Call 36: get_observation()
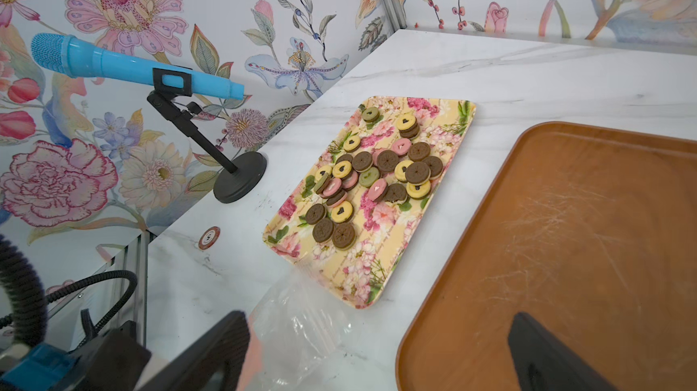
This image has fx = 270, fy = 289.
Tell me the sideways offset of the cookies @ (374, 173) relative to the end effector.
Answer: 8 millimetres left
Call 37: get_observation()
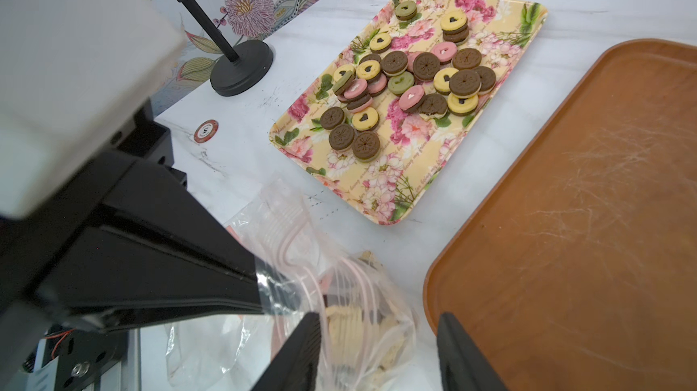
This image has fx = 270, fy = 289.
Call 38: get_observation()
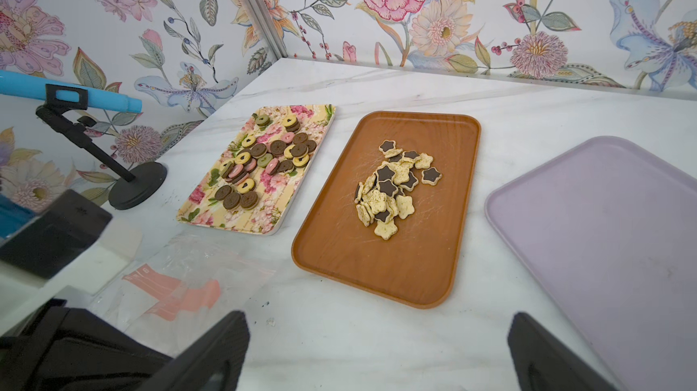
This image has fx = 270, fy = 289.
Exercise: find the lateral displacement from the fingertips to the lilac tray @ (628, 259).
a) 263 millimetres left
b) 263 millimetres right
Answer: b
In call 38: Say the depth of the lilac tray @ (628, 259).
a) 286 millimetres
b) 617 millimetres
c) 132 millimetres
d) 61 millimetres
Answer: a
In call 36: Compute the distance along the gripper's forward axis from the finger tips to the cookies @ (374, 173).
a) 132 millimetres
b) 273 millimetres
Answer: b
